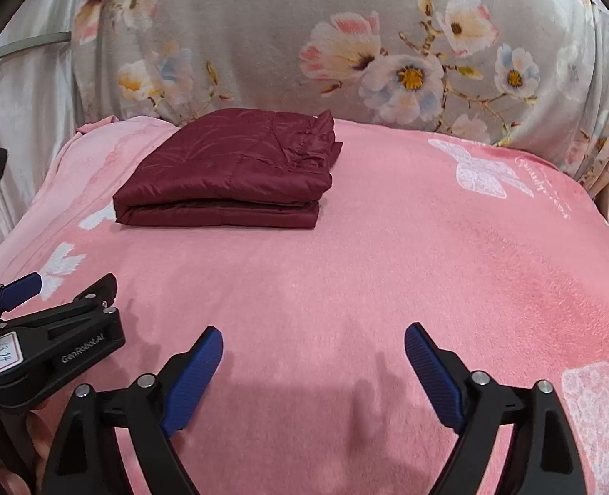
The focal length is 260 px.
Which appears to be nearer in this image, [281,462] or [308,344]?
[281,462]

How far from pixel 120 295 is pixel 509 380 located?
313 mm

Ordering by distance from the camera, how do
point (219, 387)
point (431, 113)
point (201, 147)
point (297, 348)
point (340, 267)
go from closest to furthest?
point (219, 387)
point (297, 348)
point (340, 267)
point (201, 147)
point (431, 113)

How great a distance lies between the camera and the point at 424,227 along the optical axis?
10.30 inches

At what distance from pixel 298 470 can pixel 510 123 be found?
811mm

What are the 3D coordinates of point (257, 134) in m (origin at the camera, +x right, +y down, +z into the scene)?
(-0.060, -0.143, 0.298)

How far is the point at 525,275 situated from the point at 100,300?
0.362 metres

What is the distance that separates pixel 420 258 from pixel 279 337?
0.146 m

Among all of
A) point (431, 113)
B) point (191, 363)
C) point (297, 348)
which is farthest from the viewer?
point (431, 113)

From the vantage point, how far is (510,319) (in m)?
0.157

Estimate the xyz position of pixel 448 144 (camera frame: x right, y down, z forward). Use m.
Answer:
(0.352, -0.257, 0.524)

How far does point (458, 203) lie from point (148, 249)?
0.390 m

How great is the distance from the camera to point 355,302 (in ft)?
0.596

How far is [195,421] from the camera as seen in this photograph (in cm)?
10.8

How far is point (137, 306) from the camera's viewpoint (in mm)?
170

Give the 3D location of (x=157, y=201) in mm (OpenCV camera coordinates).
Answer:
(-157, -50, 239)

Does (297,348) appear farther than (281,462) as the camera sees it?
Yes

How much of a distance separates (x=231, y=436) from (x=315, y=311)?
0.101m

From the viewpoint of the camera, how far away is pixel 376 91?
0.506 meters

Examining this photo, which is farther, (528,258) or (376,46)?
(376,46)

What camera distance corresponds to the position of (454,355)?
7.9cm

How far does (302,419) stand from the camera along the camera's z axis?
114 mm

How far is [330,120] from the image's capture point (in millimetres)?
329
